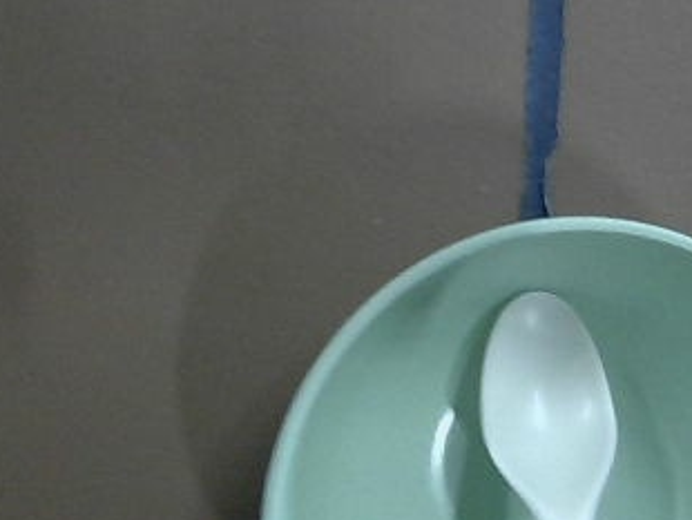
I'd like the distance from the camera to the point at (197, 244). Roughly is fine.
~0.27m
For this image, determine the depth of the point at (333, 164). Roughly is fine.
~0.27m
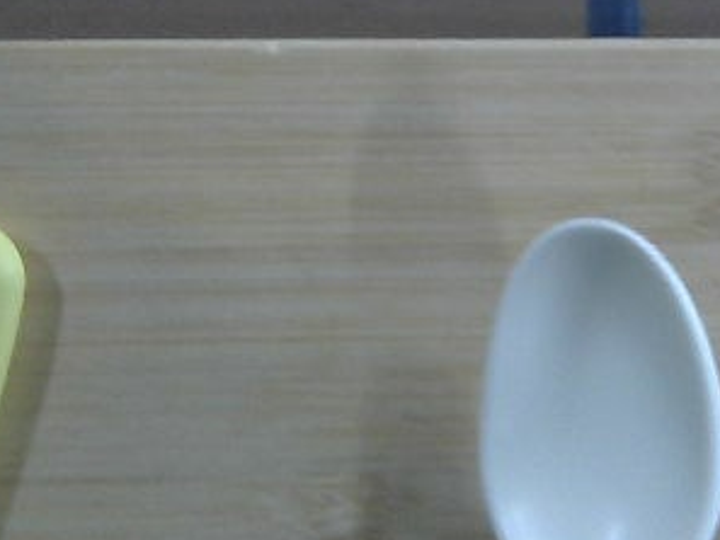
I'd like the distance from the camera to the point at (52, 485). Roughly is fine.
~0.20m
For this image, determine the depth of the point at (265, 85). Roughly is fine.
~0.19m
